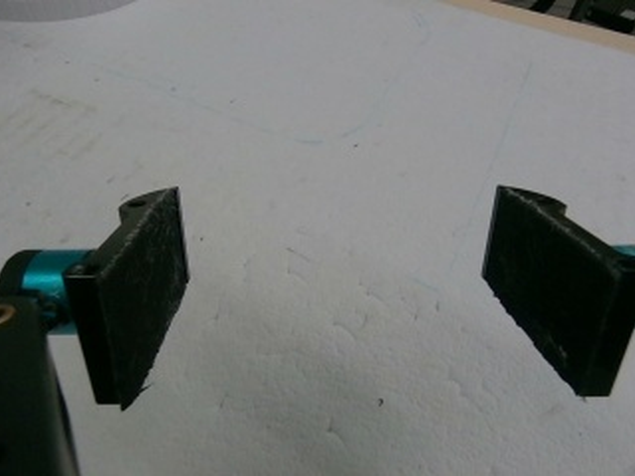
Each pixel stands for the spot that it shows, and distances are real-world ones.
range point x=431, y=363 to point x=475, y=282 ... 4.3cm
camera range gap point x=254, y=161 over point x=475, y=282 ... 3.9cm
point x=431, y=363 camera range ... 15.9cm
point x=270, y=407 to point x=62, y=330 straight line ... 8.5cm
